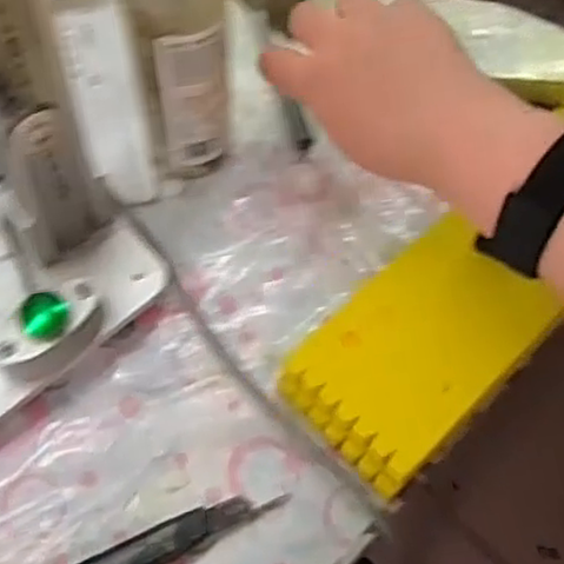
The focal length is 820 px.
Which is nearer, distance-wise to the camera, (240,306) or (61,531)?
(61,531)

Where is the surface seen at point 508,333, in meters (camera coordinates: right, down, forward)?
(0.114, 0.026, 0.419)

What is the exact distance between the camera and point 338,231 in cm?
47.8

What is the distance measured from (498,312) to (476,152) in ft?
0.322

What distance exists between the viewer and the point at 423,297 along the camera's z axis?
0.440 metres

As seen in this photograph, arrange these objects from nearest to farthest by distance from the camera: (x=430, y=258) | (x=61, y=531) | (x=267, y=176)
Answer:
(x=61, y=531) < (x=430, y=258) < (x=267, y=176)

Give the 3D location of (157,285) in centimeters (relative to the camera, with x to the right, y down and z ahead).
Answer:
(-6.6, 0.1, 43.8)

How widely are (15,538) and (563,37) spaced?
0.417 meters

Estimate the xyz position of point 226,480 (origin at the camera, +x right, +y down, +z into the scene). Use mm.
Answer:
(-27, 98, 416)

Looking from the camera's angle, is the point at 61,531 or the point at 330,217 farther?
the point at 330,217

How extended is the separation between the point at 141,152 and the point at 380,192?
0.477 feet

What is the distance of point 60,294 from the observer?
0.401 m

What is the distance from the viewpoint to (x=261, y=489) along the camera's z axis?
415mm

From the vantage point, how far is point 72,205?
0.407 m

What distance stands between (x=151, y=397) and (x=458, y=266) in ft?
0.579

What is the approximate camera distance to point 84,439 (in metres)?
0.415

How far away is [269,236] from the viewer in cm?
47.9

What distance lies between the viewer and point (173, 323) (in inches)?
17.46

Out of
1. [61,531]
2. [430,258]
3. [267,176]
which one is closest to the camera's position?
[61,531]

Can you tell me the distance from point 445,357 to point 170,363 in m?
0.142

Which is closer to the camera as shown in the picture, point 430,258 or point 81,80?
point 430,258

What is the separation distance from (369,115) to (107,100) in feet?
0.613

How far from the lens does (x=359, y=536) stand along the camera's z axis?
1.317 feet
